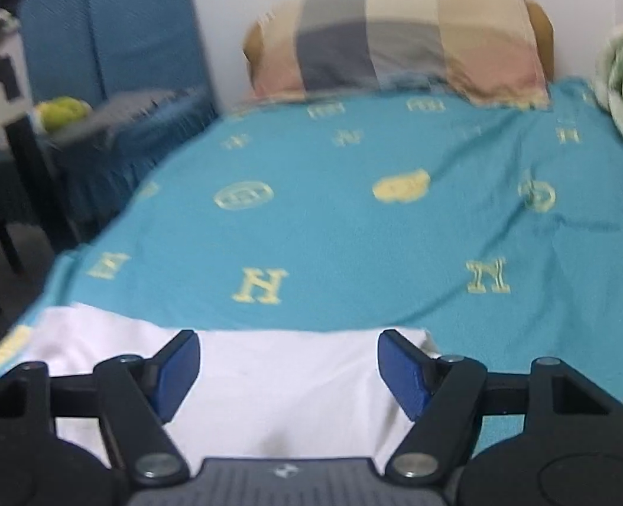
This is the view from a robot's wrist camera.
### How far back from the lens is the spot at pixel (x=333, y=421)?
Approx. 9.3 in

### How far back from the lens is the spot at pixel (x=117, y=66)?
Approx. 46.6 in

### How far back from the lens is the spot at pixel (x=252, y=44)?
Approx. 41.3 in

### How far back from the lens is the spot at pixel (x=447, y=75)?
Approx. 33.2 in

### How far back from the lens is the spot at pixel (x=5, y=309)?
Approx. 46.3 in

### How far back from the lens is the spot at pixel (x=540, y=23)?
Approx. 34.3 in

